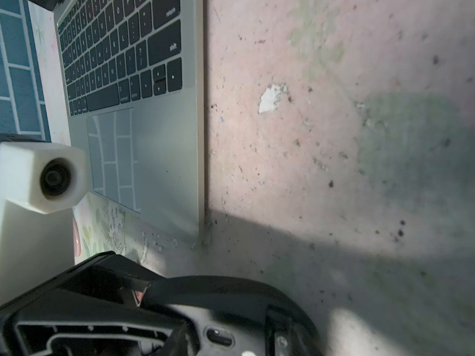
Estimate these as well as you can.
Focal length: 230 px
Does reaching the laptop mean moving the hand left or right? left
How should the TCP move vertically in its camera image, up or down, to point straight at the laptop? up
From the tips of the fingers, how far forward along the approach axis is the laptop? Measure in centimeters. 14.9
